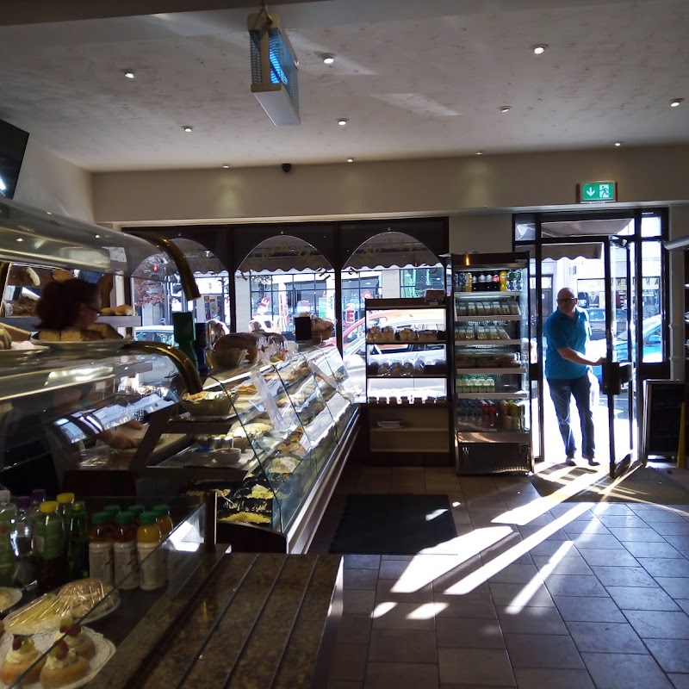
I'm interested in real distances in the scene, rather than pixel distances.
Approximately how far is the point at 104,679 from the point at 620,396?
7.27 metres

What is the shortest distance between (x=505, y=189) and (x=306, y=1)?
421 cm

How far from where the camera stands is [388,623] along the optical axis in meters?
3.47

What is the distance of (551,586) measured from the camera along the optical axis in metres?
3.88

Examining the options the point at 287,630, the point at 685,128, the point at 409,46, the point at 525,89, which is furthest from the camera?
the point at 685,128

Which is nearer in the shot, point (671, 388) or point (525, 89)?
point (525, 89)

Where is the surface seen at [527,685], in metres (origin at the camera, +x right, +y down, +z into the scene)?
(0.86, 1.59, 2.85)

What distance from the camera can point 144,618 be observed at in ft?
5.80

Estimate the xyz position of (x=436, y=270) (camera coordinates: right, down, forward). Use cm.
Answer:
(113, -91, 749)

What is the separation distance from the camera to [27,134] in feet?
18.1

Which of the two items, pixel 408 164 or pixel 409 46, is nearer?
pixel 409 46

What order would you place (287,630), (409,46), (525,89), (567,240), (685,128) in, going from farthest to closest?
1. (567,240)
2. (685,128)
3. (525,89)
4. (409,46)
5. (287,630)

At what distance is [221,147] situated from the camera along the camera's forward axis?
20.7 ft

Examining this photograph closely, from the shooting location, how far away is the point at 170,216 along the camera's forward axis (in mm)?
7227

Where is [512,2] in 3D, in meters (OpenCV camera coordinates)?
(0.86, -1.76, 3.13)

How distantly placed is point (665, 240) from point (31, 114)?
262 inches

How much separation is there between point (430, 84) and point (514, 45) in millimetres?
794

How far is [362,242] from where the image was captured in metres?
7.52

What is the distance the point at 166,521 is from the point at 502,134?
5.24 meters

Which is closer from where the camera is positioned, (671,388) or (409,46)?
(409,46)

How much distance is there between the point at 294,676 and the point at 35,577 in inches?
39.2

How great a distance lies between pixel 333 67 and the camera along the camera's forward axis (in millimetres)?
4332

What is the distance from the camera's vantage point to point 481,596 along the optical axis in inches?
148
